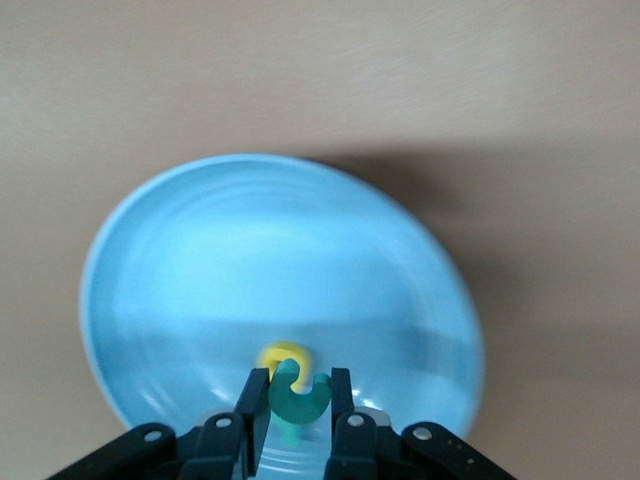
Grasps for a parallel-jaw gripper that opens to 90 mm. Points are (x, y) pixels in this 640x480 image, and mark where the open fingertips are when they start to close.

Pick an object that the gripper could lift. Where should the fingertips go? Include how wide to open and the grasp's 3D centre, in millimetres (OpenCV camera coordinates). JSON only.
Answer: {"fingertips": [[225, 136], [236, 209]], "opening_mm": 34, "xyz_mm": [-44, -33, 183]}

